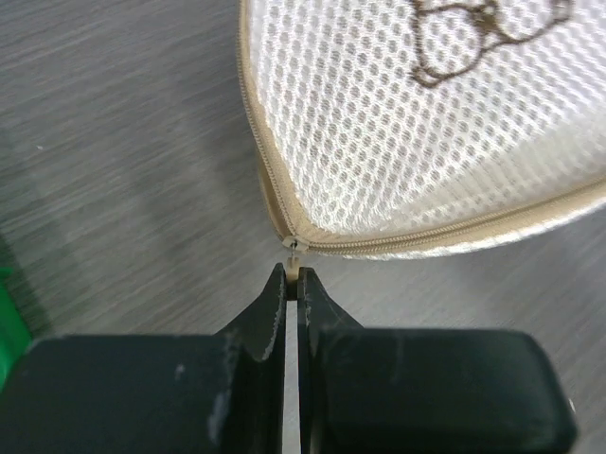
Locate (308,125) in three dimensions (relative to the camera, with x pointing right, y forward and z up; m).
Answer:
(0.001, 0.127, 0.035)

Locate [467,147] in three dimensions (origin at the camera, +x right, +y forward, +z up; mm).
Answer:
(54, 122, 27)

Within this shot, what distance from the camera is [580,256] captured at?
0.980ft

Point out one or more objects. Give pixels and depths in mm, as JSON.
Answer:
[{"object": "slider", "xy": [294, 241], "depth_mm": 129}, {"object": "tan zipper", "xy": [426, 241], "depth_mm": 123}]

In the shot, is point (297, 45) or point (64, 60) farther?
point (64, 60)

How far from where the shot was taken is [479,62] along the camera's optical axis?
12.1 centimetres

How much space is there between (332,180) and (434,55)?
52mm

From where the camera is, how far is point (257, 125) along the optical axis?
13.0 centimetres

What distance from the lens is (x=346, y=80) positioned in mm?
123

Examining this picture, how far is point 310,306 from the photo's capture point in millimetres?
100

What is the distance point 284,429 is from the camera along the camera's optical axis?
22.8 cm

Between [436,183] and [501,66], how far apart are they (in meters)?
0.04

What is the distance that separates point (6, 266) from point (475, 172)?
244 millimetres

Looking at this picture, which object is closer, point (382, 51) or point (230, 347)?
point (230, 347)

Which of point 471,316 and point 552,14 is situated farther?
point 471,316

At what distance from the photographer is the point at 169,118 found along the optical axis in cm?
24.2

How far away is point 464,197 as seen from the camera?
0.401ft

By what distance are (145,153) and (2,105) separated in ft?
0.28
